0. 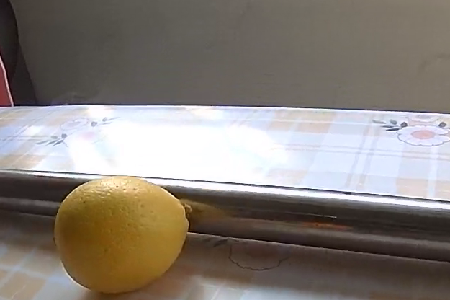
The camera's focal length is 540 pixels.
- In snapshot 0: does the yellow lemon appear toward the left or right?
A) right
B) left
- B
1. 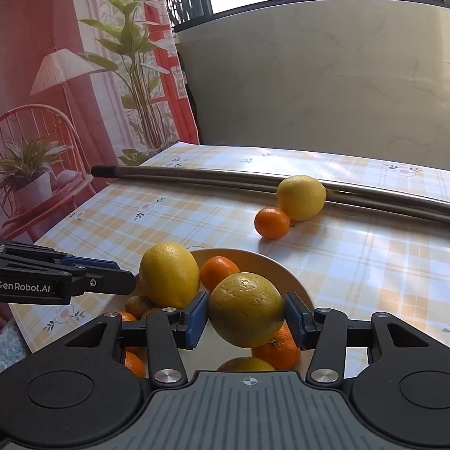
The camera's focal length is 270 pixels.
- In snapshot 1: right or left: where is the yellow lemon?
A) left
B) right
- B
